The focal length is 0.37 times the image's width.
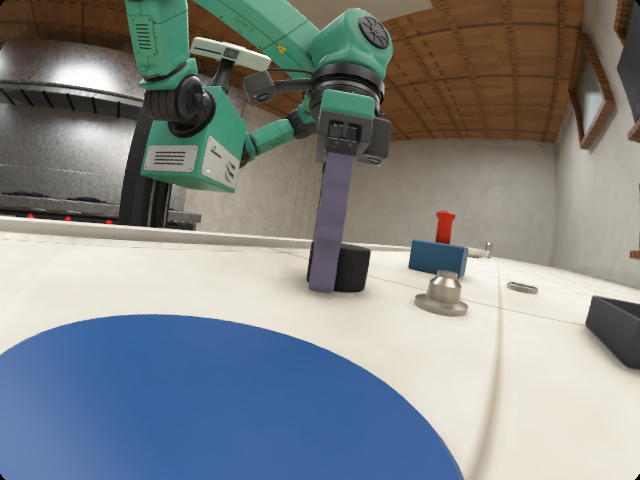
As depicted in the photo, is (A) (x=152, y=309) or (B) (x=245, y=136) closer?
(A) (x=152, y=309)

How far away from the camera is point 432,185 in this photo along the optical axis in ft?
14.68

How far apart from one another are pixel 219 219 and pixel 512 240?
17.677 ft

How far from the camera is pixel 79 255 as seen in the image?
0.13 meters

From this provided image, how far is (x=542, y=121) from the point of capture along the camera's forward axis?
229.4 centimetres

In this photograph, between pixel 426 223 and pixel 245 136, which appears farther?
pixel 426 223

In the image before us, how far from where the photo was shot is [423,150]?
4603 mm

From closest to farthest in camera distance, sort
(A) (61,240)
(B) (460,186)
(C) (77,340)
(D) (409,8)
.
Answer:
(C) (77,340), (A) (61,240), (D) (409,8), (B) (460,186)

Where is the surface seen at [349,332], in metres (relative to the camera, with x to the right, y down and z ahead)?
(0.014, 0.044, 0.108)

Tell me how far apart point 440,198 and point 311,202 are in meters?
2.99

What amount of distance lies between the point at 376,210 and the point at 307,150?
84.90 inches

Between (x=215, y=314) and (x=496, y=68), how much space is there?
347.9 centimetres

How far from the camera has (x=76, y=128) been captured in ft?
5.84

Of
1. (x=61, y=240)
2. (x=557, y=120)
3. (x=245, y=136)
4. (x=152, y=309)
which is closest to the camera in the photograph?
(x=152, y=309)

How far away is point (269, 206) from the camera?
487.9 cm

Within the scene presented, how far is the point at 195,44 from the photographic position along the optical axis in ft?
1.29

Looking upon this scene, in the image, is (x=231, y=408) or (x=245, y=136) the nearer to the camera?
(x=231, y=408)

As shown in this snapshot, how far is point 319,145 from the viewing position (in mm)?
178

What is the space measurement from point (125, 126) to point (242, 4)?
3774mm

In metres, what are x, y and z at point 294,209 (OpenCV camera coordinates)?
(-0.581, -0.695, 5.391)

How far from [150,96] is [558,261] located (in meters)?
4.59

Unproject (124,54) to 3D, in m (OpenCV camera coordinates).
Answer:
(-2.475, -2.349, 1.615)

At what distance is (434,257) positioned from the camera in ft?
1.11
